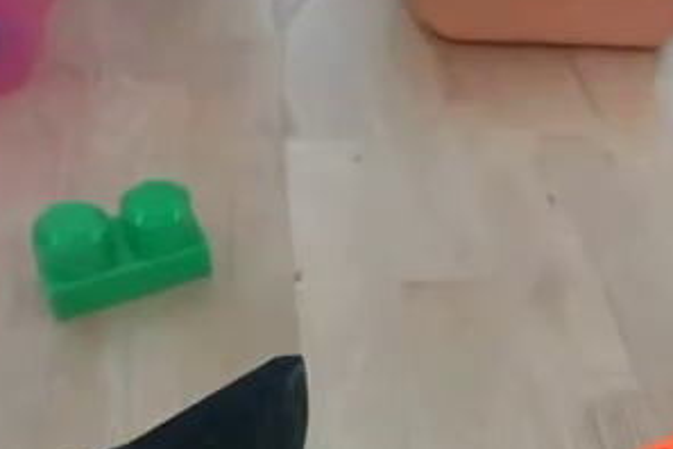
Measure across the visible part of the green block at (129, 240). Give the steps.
Real size: about 5.8 cm
Endpoints: (40, 267), (196, 221)
Size in pixels = sqrt((196 - 40)^2 + (267 - 221)^2) = 163 px
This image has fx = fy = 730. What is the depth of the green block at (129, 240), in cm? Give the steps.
Distance from the camera = focal length * real size / size in pixels = 730 * 5.8 / 163 = 26.0 cm
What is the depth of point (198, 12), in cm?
43.5
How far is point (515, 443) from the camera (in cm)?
27.8
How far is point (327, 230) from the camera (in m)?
0.34
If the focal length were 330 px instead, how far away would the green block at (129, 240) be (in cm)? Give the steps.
Distance from the camera = focal length * real size / size in pixels = 330 * 5.8 / 163 = 11.7 cm
